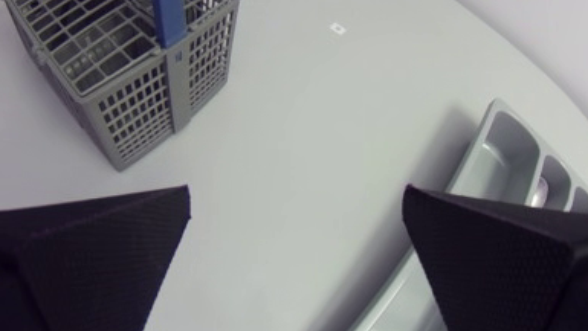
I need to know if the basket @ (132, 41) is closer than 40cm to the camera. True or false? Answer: true
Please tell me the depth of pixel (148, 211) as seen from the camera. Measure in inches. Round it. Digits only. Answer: 3
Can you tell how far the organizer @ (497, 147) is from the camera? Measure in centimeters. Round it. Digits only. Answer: 37
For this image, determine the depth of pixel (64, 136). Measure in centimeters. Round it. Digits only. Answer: 28
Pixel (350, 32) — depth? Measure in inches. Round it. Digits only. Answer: 16
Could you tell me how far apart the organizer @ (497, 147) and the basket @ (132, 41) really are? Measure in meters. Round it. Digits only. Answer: 0.40
